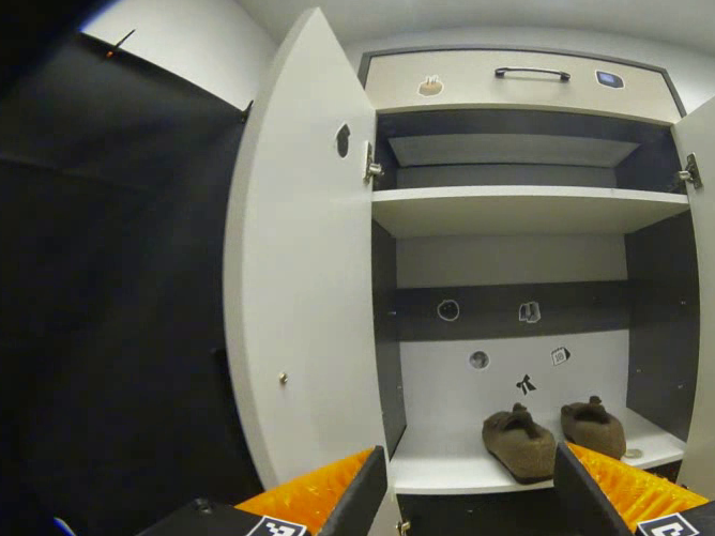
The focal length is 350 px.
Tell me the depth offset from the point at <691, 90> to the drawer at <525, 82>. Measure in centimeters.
-43.5 cm
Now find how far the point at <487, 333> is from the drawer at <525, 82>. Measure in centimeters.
49.7 cm
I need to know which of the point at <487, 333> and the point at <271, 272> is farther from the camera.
the point at <487, 333>
